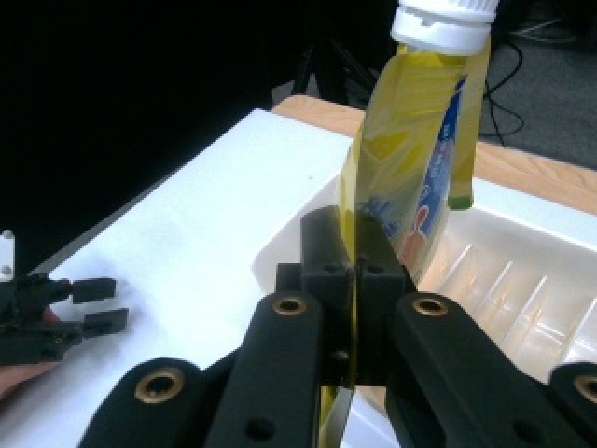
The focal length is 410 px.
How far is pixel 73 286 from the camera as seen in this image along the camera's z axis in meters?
0.400

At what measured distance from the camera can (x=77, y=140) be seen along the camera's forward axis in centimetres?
96.9

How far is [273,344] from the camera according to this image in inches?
2.48

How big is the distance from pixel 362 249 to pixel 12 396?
0.436 metres

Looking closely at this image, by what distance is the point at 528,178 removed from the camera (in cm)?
43.1

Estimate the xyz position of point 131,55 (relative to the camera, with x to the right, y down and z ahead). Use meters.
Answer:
(-0.421, -0.426, 1.014)

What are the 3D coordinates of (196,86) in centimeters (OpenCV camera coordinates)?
(-30.3, -40.9, 120.5)

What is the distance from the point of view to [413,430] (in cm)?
6.8

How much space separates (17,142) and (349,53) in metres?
1.075

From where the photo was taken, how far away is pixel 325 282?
8.1 centimetres

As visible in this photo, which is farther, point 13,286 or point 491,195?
point 491,195

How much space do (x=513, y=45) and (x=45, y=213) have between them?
1.862 meters

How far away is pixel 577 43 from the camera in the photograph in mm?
1645

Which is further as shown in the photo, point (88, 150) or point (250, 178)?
point (88, 150)

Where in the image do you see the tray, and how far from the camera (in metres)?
(573, 290), 0.260 metres

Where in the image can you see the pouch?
(409, 159)

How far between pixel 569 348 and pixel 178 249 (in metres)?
0.375

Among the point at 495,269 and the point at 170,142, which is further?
the point at 170,142

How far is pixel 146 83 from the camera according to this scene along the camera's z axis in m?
1.069
